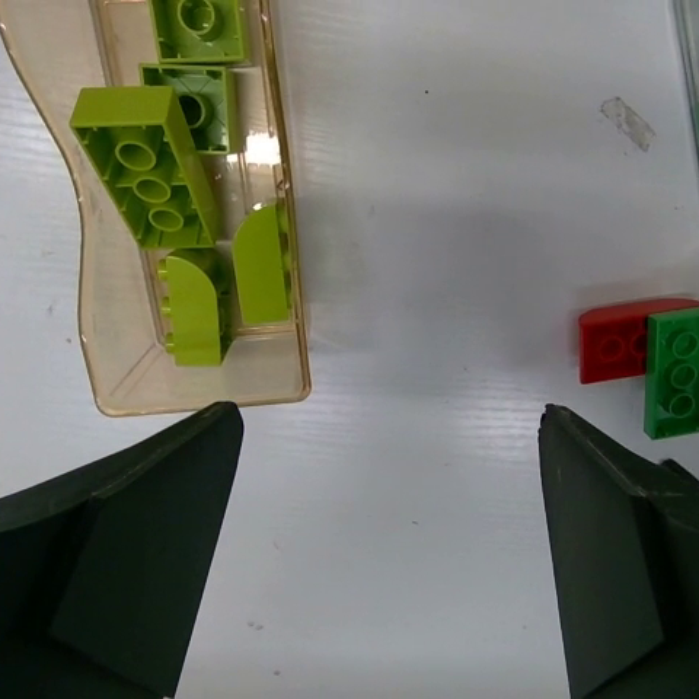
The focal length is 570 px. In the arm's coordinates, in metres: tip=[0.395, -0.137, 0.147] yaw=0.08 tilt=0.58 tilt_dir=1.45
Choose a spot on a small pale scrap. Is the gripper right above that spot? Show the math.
Small pale scrap: at (631, 124)
Where the gripper would land: (354, 302)
Error right in the image: about 0.126 m
Error up in the image: about 0.082 m
Image right, in the arm's axes = (cos(yaw), sin(yaw)) = (cos(0.08), sin(0.08)) = (0.997, 0.080)
Image up, in the arm's axes = (-sin(yaw), cos(yaw)) = (-0.080, 0.997)
Move = error right * image right + error up * image up = 0.126 * (0.997, 0.080) + 0.082 * (-0.080, 0.997) = (0.119, 0.092) m
Goal = tip + move = (0.395, -0.137) + (0.119, 0.092) = (0.514, -0.045) m
Distance to move = sqrt(0.119^2 + 0.092^2) = 0.150 m
Lined up (within 0.02 m)? 0.150 >= 0.02, so no
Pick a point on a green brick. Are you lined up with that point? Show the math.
Green brick: at (683, 350)
Where the gripper would land: (354, 302)
Error right in the image: about 0.155 m
Error up in the image: about -0.019 m
Image right, in the arm's axes = (cos(yaw), sin(yaw)) = (cos(0.08), sin(0.08)) = (0.997, 0.080)
Image up, in the arm's axes = (-sin(yaw), cos(yaw)) = (-0.080, 0.997)
Move = error right * image right + error up * image up = 0.155 * (0.997, 0.080) + (-0.019) * (-0.080, 0.997) = (0.156, -0.007) m
Goal = tip + move = (0.395, -0.137) + (0.156, -0.007) = (0.551, -0.144) m
Distance to move = sqrt(0.156^2 + (-0.007)^2) = 0.156 m
Lined up (within 0.02 m)? 0.156 >= 0.02, so no
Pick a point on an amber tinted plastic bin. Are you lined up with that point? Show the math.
Amber tinted plastic bin: at (69, 44)
Where the gripper would land: (354, 302)
Error right in the image: about -0.113 m
Error up in the image: about 0.108 m
Image right, in the arm's axes = (cos(yaw), sin(yaw)) = (cos(0.08), sin(0.08)) = (0.997, 0.080)
Image up, in the arm's axes = (-sin(yaw), cos(yaw)) = (-0.080, 0.997)
Move = error right * image right + error up * image up = -0.113 * (0.997, 0.080) + 0.108 * (-0.080, 0.997) = (-0.121, 0.099) m
Goal = tip + move = (0.395, -0.137) + (-0.121, 0.099) = (0.274, -0.038) m
Distance to move = sqrt((-0.121)^2 + 0.099^2) = 0.156 m
Lined up (within 0.02 m)? 0.156 >= 0.02, so no
